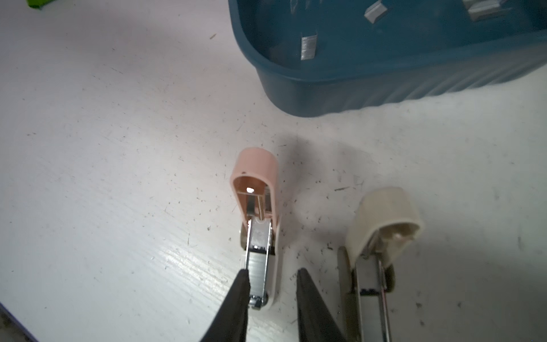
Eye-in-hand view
I'd like the distance from the camera to the spot at pixel (337,34). In centimeters, please. -> 17.7
How far off is the spot at pixel (438,84) from whoever took this picture in centimeters? -> 13.0
Compute the norm of the vector from the spot at pixel (438,84) to the spot at pixel (319,236). In centimeters, please. -> 12.8
Report the depth value at the spot at pixel (143,188). In centimeters, please. -> 16.7
How far back from the lens is the spot at pixel (253,316) in centimeters? -> 13.7
Find the distance between the spot at pixel (253,316) and the spot at pixel (143,188). In centimeters, please. -> 13.2
